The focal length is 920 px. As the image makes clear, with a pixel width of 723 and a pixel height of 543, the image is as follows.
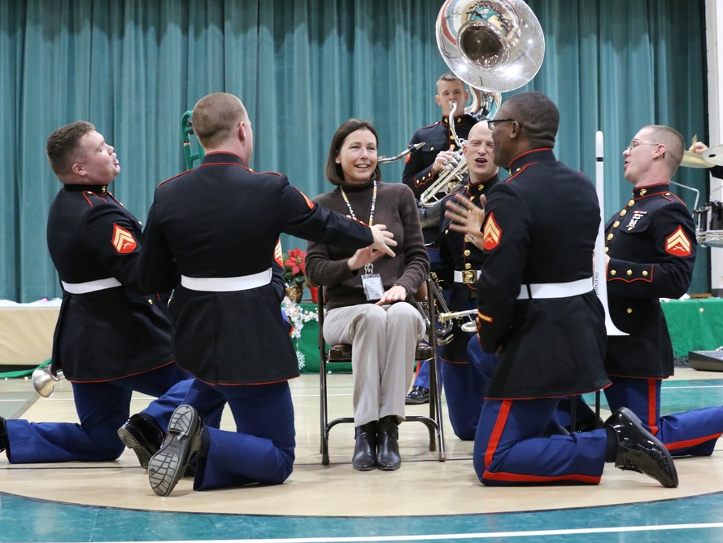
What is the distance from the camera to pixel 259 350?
3.19 m

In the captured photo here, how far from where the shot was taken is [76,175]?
151 inches

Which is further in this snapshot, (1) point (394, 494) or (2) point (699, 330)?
(2) point (699, 330)

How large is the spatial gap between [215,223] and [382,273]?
1.06m

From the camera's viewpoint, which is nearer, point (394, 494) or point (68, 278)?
point (394, 494)

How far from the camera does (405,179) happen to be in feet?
19.5

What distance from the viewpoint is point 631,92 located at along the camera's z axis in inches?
372

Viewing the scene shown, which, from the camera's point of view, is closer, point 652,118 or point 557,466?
point 557,466

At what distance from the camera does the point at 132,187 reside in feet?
29.1

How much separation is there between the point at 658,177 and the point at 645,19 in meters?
6.28

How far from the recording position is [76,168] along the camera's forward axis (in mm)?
3836

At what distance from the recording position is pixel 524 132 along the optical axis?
333 cm

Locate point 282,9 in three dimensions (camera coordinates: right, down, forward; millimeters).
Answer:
(-778, -2584, 9095)

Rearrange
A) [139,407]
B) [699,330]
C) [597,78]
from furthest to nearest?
[597,78], [699,330], [139,407]

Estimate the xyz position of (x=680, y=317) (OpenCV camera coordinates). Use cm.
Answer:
(271, 39, 777)

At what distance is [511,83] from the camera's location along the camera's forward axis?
15.6 ft

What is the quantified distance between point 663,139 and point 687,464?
4.34ft

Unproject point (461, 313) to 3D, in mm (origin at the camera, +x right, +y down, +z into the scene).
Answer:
(434, 184, 3987)

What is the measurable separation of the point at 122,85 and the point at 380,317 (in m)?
5.96

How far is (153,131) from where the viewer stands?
8.90 metres

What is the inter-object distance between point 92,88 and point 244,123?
19.7ft

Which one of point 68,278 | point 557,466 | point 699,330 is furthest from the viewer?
point 699,330

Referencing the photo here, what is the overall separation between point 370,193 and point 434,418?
106 centimetres
